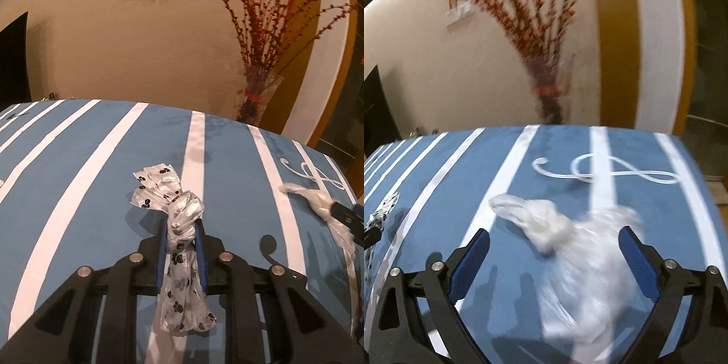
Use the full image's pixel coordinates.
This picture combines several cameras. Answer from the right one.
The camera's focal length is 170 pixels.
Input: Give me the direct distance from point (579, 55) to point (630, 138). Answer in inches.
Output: 18.8 inches
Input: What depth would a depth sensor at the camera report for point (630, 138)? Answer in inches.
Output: 10.9 inches
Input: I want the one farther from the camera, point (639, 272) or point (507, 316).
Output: point (507, 316)
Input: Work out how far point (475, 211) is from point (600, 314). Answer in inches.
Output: 6.9 inches
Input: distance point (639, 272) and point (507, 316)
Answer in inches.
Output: 4.4 inches
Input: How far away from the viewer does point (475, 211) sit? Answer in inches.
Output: 7.9 inches
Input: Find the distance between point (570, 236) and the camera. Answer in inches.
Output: 5.6 inches
